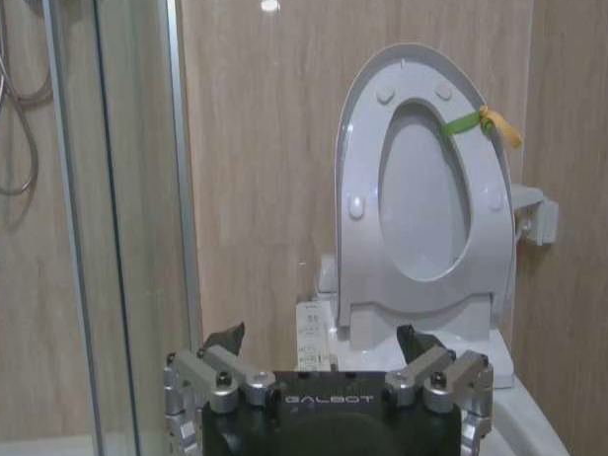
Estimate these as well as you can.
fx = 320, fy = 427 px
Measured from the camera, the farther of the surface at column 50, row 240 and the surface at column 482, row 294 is the surface at column 50, row 240.
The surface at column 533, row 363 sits 102.8cm from the camera.
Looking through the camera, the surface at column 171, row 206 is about 79.4cm away.
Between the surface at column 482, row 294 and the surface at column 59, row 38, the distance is 86.7cm.
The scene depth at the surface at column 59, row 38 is 48.8cm.
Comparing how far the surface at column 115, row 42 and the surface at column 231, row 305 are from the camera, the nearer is the surface at column 115, row 42.
